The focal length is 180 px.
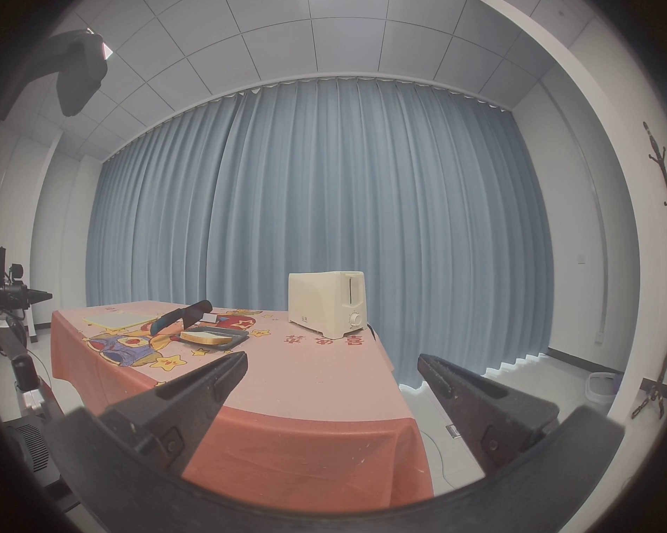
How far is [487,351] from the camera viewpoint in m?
1.135

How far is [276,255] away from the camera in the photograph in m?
1.238

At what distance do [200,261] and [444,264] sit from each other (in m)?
1.837

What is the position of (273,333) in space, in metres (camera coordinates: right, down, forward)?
(-0.158, 0.176, 0.448)

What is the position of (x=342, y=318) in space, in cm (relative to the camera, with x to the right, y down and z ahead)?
(2.2, 12.4, 42.3)

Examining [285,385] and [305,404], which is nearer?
[305,404]

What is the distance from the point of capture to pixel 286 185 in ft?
4.087

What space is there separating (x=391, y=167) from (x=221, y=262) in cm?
149.0

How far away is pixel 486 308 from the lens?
116.1cm

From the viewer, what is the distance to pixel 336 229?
4.050ft

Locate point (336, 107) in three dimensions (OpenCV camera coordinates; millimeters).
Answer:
(21, -1410, 1289)

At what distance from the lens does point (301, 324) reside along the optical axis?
0.502m

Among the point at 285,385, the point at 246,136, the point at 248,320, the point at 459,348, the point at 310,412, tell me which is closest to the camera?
the point at 310,412

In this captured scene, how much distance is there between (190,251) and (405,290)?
1699 mm

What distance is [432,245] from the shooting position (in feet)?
3.978

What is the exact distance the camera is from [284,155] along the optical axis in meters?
1.280

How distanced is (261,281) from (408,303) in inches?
41.55

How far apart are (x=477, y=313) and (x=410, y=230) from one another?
851 millimetres

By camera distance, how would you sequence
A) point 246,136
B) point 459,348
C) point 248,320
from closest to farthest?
1. point 248,320
2. point 459,348
3. point 246,136

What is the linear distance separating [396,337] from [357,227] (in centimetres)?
82.6

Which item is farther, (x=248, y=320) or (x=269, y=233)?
(x=269, y=233)

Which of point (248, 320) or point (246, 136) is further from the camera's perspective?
point (246, 136)

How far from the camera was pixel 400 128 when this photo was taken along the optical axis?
4.149ft
